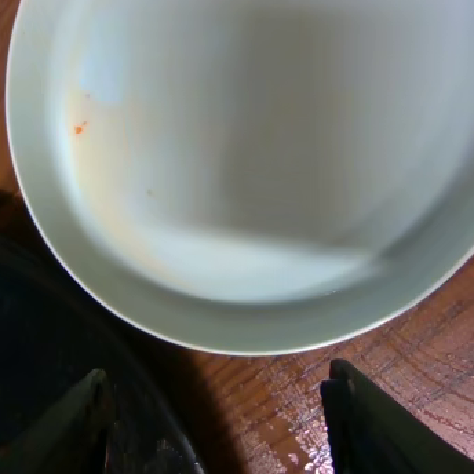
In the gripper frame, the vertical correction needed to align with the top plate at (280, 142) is 3 centimeters up.
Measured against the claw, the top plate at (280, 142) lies right.
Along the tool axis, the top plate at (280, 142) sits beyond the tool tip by 10 centimeters.
